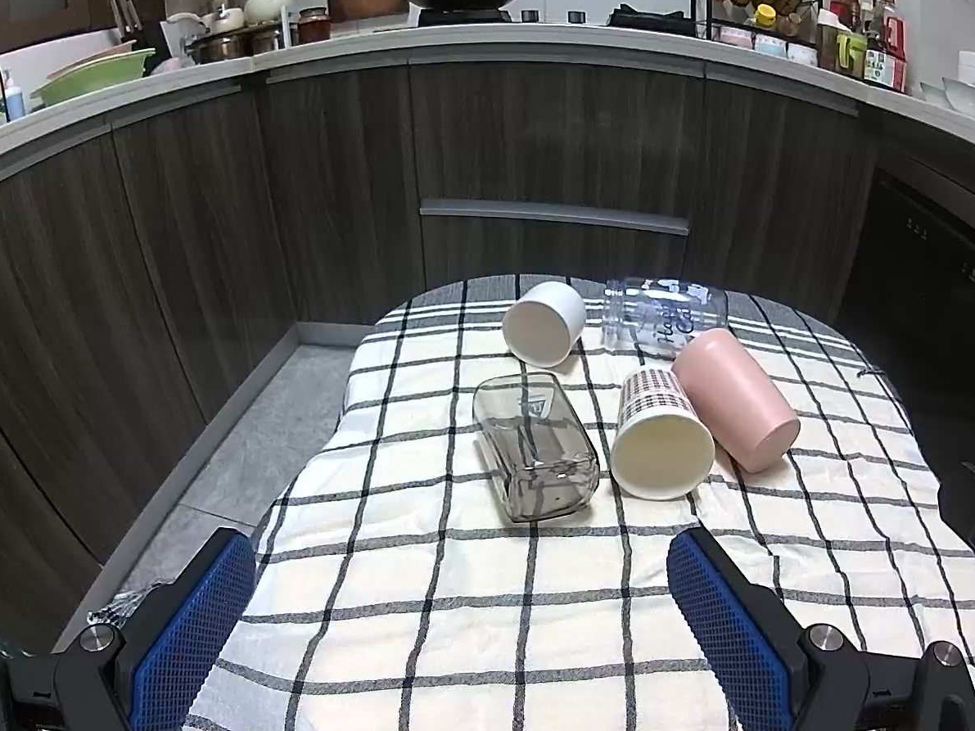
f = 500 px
Input: A speaker who always confuses left and right asks for 'the right one' of the white cup located at (543, 322) and the pink cup located at (738, 398) in this picture. Which do they actually want, the pink cup located at (738, 398) or the white cup located at (543, 322)?
Output: the white cup
Input: If a gripper meant to grasp the rightmost of the white cup located at (543, 322) or the pink cup located at (738, 398) in the image slipped onto the other one, which did it end up grasping?
Output: the white cup
